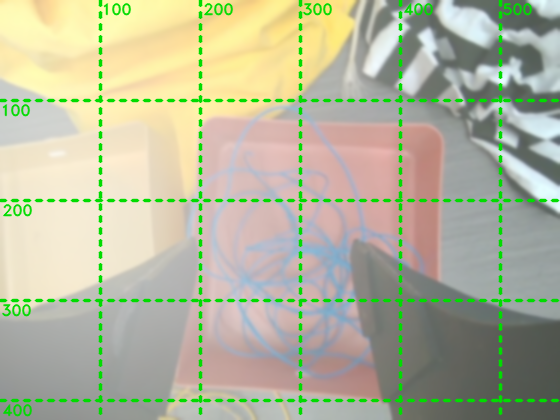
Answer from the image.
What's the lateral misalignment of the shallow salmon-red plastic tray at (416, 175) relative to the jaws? right by 11.9 centimeters
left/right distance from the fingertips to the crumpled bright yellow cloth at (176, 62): left by 7.9 centimeters
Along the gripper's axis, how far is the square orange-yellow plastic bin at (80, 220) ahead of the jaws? around 11.1 centimeters
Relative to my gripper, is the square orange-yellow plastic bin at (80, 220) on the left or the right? left
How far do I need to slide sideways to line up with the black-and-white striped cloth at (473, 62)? right by 14.7 centimeters
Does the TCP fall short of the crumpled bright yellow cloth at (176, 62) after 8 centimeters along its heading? yes
